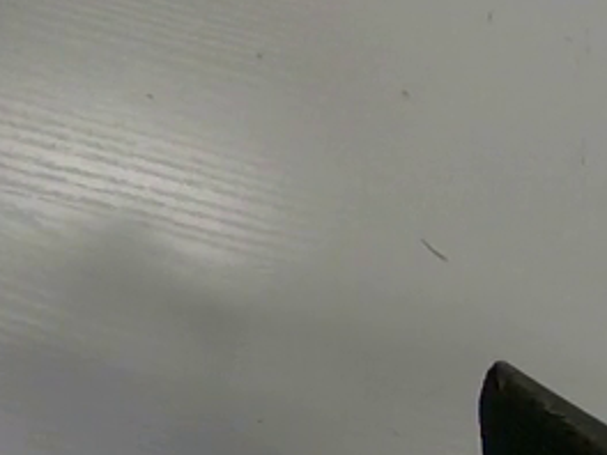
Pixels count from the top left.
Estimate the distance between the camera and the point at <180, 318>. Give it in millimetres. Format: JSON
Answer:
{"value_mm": 316}
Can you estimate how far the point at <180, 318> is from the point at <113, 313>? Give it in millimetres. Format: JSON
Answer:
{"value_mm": 23}
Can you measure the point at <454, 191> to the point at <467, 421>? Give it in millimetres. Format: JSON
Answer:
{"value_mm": 85}
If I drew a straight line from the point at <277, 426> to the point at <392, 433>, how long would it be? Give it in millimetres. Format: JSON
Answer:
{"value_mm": 43}
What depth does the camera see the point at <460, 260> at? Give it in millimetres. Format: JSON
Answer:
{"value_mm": 336}
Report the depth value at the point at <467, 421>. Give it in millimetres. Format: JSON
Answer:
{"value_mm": 336}
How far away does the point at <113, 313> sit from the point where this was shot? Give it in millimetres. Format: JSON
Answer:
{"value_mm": 311}
